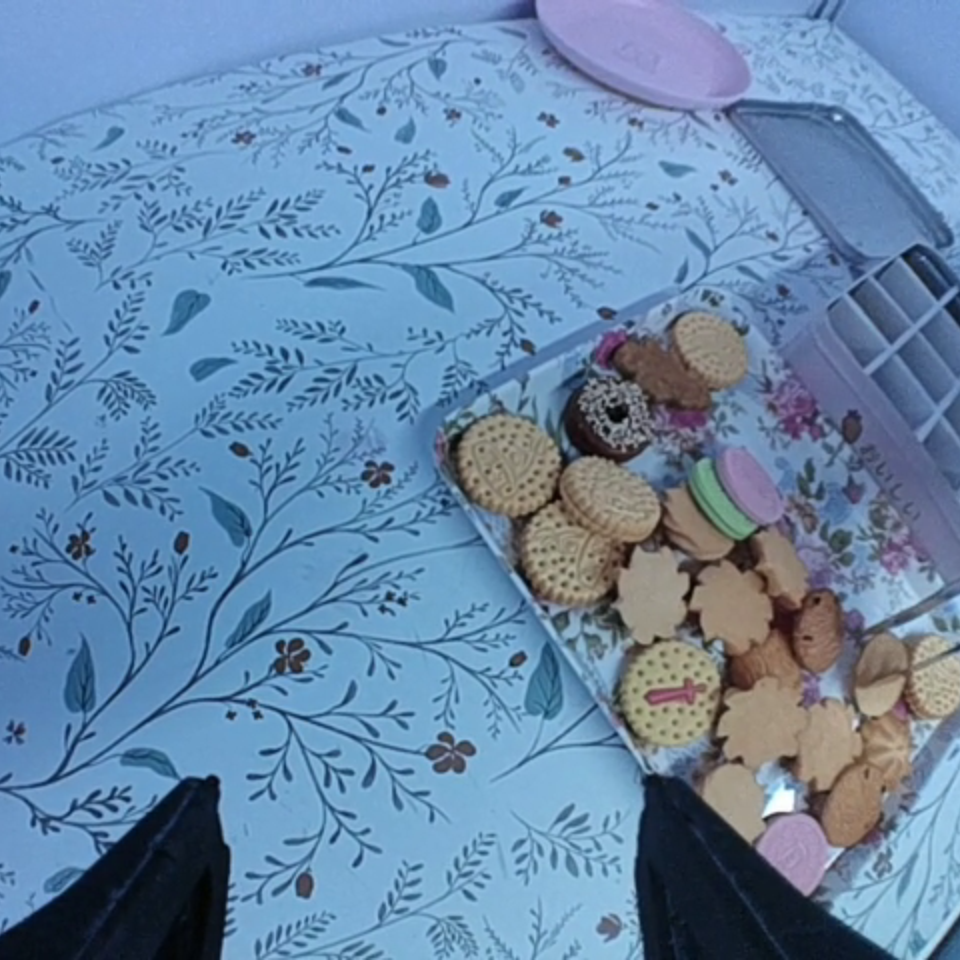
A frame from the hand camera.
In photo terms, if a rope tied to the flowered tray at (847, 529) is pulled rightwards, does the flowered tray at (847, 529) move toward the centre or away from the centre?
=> Away from the centre
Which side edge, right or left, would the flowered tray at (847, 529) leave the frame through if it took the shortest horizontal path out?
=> Right
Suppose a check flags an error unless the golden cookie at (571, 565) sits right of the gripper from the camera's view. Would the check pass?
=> Yes
